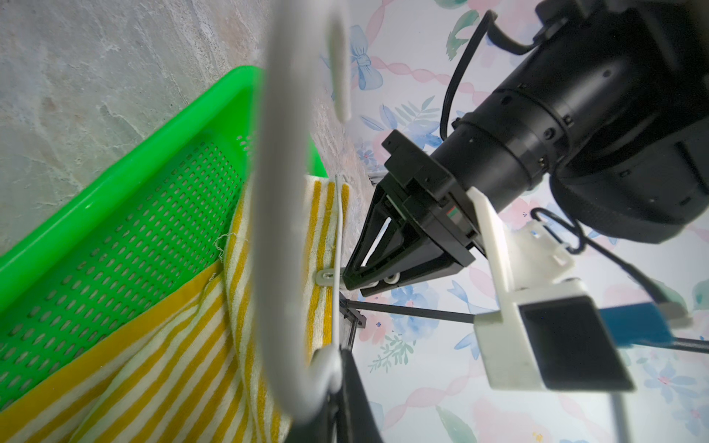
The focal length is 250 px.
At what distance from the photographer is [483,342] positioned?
4.51 inches

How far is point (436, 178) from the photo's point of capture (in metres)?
0.13

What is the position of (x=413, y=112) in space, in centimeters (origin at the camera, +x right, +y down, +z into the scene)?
(19.4, -27.0, 65.4)

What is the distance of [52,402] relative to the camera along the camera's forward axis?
0.17 m

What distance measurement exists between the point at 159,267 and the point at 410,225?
23.2 cm

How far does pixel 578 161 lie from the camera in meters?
0.16

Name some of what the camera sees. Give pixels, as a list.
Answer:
- white hanger (283, 230)
- pale clothespin (325, 276)

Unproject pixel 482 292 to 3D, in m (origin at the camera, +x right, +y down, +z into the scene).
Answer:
(0.365, 0.168, 0.629)

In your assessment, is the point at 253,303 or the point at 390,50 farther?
the point at 390,50

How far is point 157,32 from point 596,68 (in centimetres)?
34.7

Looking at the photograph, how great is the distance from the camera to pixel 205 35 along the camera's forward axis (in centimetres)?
29.0

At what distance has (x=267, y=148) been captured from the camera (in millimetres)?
85

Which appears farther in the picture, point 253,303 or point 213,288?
point 213,288

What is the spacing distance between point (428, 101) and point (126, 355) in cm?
69.2

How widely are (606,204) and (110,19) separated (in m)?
0.40

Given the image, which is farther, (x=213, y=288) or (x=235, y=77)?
(x=213, y=288)

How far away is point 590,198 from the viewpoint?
158 mm

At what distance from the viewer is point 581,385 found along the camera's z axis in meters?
0.10
